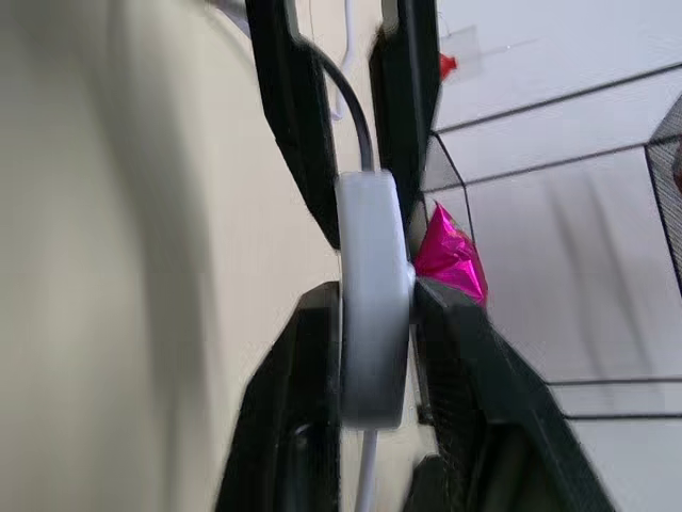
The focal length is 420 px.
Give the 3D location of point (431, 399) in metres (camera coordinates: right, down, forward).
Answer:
(0.017, 0.026, 0.077)

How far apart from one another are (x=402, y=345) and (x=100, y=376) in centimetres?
9.0

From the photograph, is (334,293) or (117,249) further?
(117,249)

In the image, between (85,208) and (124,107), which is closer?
(85,208)

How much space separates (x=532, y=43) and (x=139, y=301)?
2.474ft

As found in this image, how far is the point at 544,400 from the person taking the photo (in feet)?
0.200

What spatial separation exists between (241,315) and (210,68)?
4.63 inches

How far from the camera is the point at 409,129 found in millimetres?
104

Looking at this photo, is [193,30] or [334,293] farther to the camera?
[193,30]

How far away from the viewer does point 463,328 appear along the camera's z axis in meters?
0.072

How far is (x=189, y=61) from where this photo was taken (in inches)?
7.24

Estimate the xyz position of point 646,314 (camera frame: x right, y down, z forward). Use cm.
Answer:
(42.8, 7.9, 57.8)

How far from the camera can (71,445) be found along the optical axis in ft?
0.357

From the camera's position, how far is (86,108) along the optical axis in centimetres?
13.1

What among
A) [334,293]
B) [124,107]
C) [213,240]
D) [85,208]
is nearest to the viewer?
[334,293]

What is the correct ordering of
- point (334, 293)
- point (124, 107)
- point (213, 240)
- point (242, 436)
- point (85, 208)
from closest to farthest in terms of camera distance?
point (242, 436) → point (334, 293) → point (85, 208) → point (124, 107) → point (213, 240)

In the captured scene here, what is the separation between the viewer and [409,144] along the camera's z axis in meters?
0.105

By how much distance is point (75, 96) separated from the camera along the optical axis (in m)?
0.128

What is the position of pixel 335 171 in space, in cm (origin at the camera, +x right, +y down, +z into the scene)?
(-0.1, -2.2, 10.7)

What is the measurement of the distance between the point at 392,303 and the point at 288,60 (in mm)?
63

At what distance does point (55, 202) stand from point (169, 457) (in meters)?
0.087

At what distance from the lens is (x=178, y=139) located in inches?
6.68

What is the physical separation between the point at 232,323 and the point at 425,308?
11.6 centimetres
